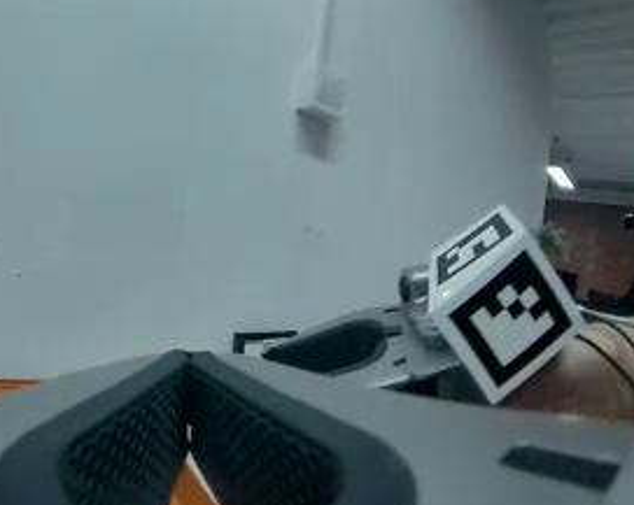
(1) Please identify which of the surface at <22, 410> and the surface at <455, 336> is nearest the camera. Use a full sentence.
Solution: Checking the surface at <22, 410> against the surface at <455, 336>, the one with less depth is the surface at <22, 410>.
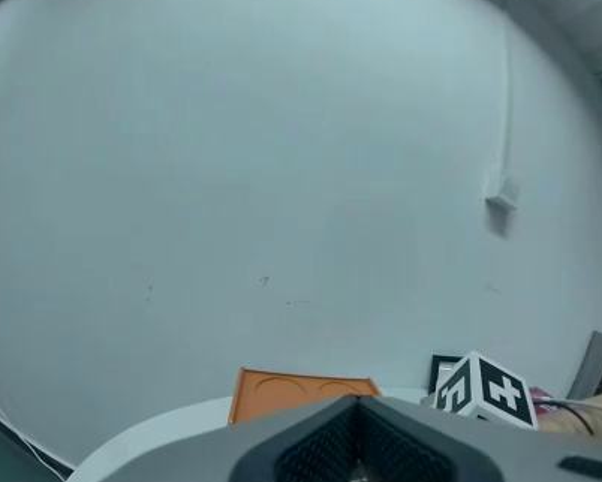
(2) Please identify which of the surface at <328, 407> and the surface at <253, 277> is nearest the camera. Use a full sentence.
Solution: Checking the surface at <328, 407> against the surface at <253, 277>, the one with less depth is the surface at <328, 407>.
